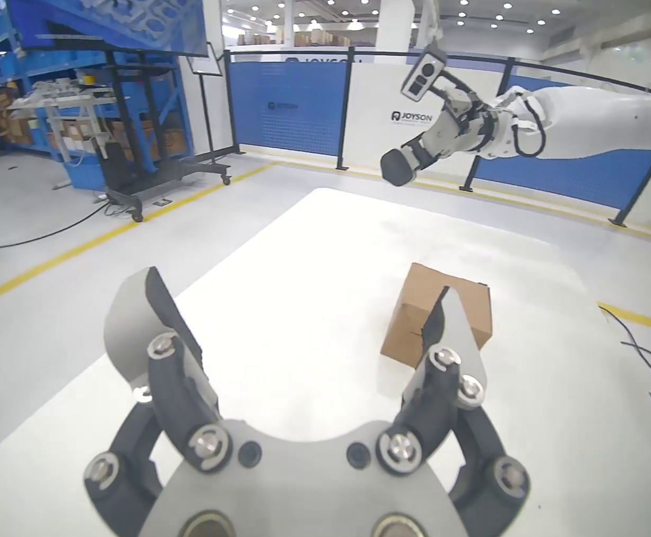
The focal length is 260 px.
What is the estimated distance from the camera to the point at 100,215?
1778 millimetres

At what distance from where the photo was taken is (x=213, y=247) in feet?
5.111

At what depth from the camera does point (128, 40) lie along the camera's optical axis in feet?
4.826

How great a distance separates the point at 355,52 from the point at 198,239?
2.467 meters

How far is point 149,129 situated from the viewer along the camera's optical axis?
220.8 centimetres

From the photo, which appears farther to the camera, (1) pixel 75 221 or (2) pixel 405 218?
(1) pixel 75 221

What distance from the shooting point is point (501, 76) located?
2.256 metres

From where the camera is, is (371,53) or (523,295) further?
(371,53)

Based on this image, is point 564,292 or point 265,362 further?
point 564,292

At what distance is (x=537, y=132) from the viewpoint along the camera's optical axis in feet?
1.165

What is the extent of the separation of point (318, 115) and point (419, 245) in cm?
301.4

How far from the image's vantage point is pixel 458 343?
91mm

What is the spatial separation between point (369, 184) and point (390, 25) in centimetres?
248.9

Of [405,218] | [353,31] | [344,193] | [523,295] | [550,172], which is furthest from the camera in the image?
[353,31]

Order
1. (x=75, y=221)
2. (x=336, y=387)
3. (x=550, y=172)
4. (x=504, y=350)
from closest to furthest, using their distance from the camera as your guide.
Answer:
(x=336, y=387), (x=504, y=350), (x=75, y=221), (x=550, y=172)

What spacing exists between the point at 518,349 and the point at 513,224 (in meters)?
2.418

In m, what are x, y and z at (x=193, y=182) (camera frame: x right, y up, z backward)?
(-1.319, 0.868, -2.457)

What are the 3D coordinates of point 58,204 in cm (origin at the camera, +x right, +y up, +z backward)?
(-227.2, 55.9, -189.9)

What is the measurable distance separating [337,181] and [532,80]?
6.349 ft

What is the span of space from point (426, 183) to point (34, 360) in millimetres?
3400

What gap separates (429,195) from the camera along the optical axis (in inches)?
107.43

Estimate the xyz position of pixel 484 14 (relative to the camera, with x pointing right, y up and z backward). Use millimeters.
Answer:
(2837, 4512, -4361)

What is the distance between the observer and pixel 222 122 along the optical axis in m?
3.171
